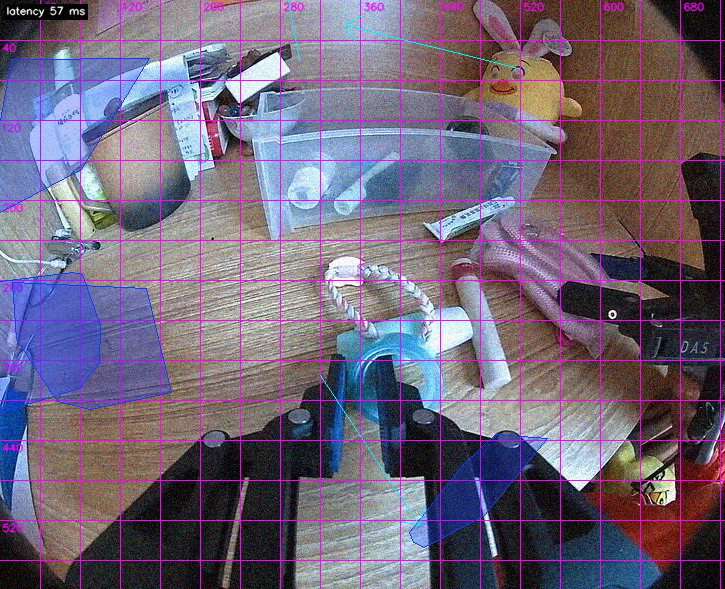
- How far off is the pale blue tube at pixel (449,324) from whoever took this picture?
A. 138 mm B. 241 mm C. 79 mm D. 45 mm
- A
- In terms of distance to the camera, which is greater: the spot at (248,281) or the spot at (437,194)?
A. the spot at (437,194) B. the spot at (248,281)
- A
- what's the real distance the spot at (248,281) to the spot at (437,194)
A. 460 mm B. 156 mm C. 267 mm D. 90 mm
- B
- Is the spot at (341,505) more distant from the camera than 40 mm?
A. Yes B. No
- A
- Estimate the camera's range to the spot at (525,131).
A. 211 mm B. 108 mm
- A
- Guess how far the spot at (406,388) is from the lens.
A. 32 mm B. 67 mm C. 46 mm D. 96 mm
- D
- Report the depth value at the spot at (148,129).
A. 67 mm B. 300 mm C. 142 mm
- C
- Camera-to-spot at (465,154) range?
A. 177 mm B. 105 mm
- A
